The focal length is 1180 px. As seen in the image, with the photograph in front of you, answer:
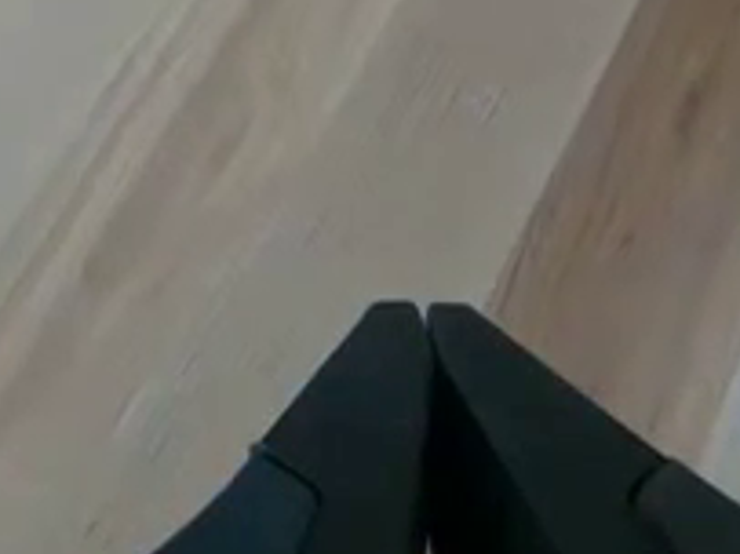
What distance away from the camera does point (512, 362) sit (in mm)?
95

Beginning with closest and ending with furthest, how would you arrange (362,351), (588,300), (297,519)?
1. (297,519)
2. (362,351)
3. (588,300)

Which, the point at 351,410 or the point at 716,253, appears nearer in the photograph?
the point at 351,410

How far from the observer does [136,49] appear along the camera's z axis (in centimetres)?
24.0

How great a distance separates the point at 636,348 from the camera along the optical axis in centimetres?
21.3

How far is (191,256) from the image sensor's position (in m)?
0.223

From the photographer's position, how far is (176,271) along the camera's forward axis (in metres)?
0.221

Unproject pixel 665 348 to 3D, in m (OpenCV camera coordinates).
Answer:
(0.052, 0.012, 0.213)

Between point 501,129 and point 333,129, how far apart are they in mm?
33

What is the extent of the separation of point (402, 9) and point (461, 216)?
0.049 m

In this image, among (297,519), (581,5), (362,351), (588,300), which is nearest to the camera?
(297,519)

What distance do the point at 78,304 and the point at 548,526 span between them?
16.4cm

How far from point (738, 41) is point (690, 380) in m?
0.072

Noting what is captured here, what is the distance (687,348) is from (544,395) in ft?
0.433

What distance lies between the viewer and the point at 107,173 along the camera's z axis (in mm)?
229

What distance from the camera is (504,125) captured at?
0.231 metres

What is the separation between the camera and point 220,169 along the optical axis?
9.01 inches

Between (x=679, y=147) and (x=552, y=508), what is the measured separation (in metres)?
0.168

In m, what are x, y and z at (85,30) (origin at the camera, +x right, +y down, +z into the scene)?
(-0.060, -0.052, 0.242)

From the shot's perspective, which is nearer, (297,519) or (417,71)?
(297,519)

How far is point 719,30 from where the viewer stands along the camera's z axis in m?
0.237

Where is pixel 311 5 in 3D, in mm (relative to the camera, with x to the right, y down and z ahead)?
(-12, -57, 243)
